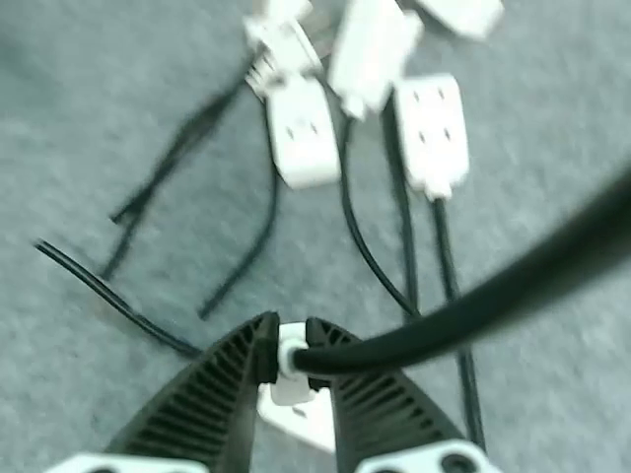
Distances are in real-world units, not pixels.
1. Give me the direct distance from the spot at (141,403) to the spot at (226,365). Round it.
0.14 m
2. I want to know how far the spot at (76,271) is from the spot at (343,337). Round it.
0.17 m
3. Is the spot at (487,222) or is the spot at (226,365) the farther one from the camera?
the spot at (487,222)
4. What depth does the camera see the spot at (142,191) at? Round it.
0.24 m
5. what depth is the spot at (21,282) at
Round it.
0.23 m
6. Give me the range from the camera to the spot at (343,337). Round it.
0.12 m
7. Distance of the spot at (141,403) from the lens? Round it.
0.21 m
8. Please compute the straight-line distance between the spot at (487,222) and the spot at (142,191). Round it.
0.18 m
